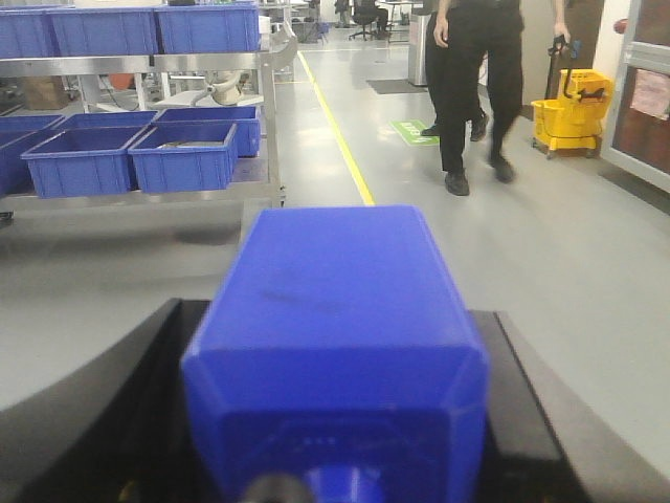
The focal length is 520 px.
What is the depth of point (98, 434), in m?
0.070
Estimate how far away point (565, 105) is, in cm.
312.5
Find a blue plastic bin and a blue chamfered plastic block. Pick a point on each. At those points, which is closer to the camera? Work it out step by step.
Blue plastic bin: at (196, 28), depth ≈ 173.3 cm
Blue chamfered plastic block: at (336, 361), depth ≈ 7.1 cm
Comparison: 7.1 < 173.3
Answer: blue chamfered plastic block
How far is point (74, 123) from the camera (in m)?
2.254
